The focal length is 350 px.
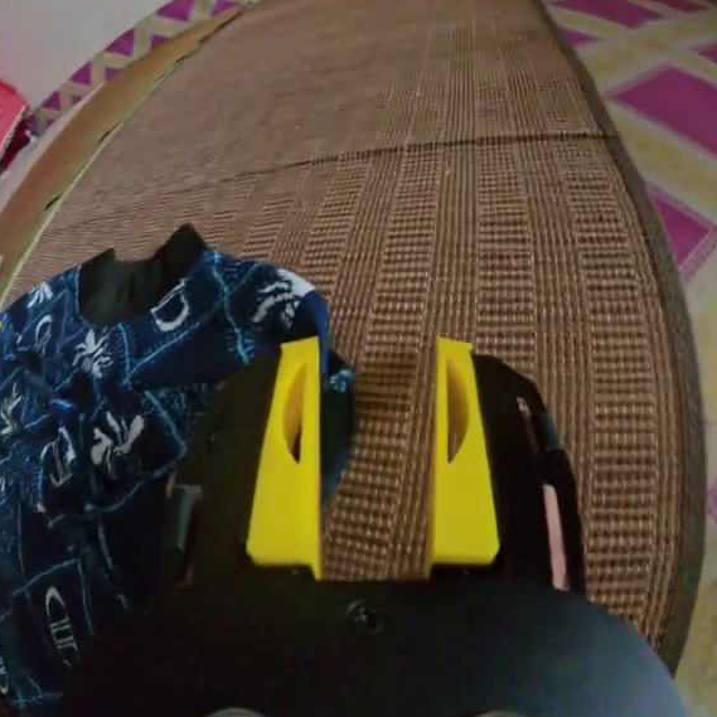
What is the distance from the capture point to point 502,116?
248 mm

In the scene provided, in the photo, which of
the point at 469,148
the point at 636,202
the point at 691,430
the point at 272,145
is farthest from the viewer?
the point at 272,145

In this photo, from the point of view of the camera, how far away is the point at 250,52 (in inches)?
20.98

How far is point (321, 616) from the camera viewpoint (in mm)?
46

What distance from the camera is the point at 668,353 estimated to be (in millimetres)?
142

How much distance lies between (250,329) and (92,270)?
11.09 inches

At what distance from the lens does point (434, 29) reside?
36.1cm

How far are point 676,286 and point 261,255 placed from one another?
28.6 cm

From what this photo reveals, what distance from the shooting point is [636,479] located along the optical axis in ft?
0.426

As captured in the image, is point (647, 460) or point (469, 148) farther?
point (469, 148)

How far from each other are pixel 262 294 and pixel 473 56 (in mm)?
368

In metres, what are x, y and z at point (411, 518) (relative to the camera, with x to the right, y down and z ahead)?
(0.025, 0.077, 0.162)

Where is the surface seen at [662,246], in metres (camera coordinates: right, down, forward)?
(0.185, -0.067, 0.162)

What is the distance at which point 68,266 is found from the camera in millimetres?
397

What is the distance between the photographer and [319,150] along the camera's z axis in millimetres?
300

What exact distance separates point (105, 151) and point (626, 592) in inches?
37.78

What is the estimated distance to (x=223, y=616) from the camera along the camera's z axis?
0.046 metres

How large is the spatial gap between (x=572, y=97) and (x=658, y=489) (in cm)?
32.6

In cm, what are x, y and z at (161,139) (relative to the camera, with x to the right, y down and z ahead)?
(-32.3, -34.6, 46.1)

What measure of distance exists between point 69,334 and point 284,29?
28.27 inches

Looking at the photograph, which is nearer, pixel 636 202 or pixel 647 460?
pixel 647 460

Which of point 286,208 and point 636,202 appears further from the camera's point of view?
point 286,208

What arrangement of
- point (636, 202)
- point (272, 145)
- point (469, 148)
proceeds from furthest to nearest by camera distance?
point (272, 145) → point (469, 148) → point (636, 202)
